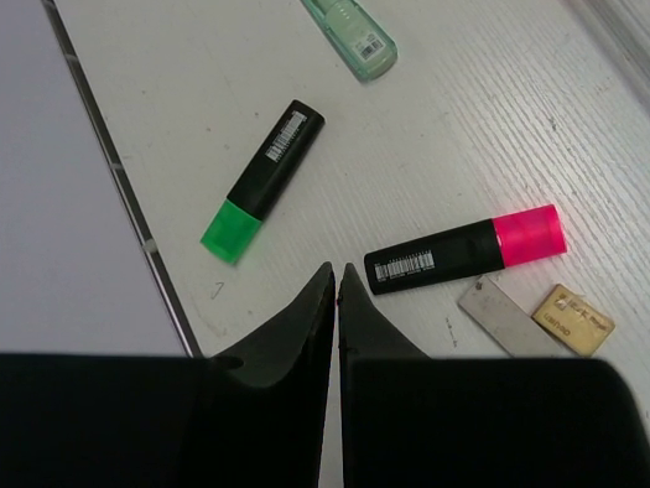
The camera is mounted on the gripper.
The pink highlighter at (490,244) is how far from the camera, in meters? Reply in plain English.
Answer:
The pink highlighter at (490,244) is at a depth of 0.25 m.
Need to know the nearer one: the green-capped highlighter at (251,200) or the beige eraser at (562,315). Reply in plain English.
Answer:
Of the green-capped highlighter at (251,200) and the beige eraser at (562,315), the shallower in depth is the beige eraser.
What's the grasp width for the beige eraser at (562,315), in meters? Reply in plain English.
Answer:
To grasp the beige eraser at (562,315), the gripper must open about 0.02 m.
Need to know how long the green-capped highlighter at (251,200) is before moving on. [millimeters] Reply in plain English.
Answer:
The estimate for the length of the green-capped highlighter at (251,200) is 104 mm.
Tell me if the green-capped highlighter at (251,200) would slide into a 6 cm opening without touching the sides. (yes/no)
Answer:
Yes.
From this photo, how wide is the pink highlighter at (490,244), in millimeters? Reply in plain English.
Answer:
In reality, the pink highlighter at (490,244) is 25 mm wide.
